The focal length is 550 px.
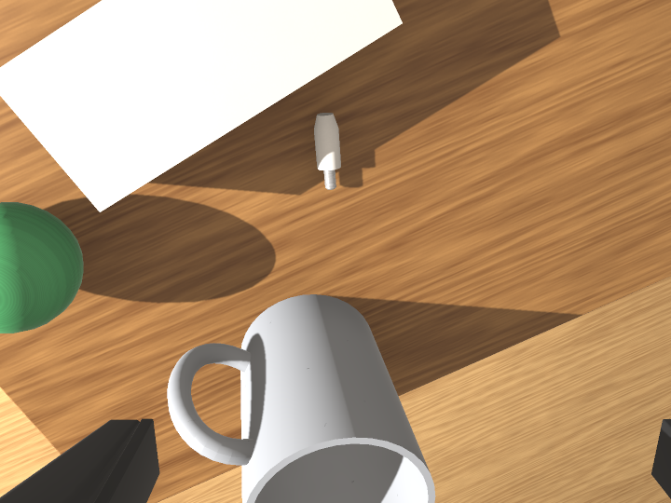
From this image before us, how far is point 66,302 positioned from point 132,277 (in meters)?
0.044

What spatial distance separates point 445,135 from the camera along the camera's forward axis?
27.6 centimetres

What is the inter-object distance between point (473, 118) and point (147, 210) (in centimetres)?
16.8

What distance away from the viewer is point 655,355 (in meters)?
1.375

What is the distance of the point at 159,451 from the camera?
327 mm

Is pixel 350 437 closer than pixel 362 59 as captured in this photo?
Yes

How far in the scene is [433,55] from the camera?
25.9 centimetres

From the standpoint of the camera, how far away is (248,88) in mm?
209

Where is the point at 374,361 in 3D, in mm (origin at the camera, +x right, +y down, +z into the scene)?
(18, 52, 260)

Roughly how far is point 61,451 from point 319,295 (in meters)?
0.175

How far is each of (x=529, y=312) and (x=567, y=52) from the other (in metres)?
0.148

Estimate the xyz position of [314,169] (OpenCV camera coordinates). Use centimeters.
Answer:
(-1.0, -4.0, 27.2)

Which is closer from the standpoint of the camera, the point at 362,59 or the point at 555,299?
the point at 362,59

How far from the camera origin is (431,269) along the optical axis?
306mm

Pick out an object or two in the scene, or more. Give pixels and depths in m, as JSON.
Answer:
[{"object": "block", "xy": [172, 78], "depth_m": 0.204}, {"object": "mug", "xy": [308, 408], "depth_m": 0.217}, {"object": "plug", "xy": [327, 147], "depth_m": 0.257}, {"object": "ball", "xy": [35, 267], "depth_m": 0.219}]

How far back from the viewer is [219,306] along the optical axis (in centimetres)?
29.4

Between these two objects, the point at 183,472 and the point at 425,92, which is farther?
the point at 183,472

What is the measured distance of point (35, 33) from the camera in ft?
0.751
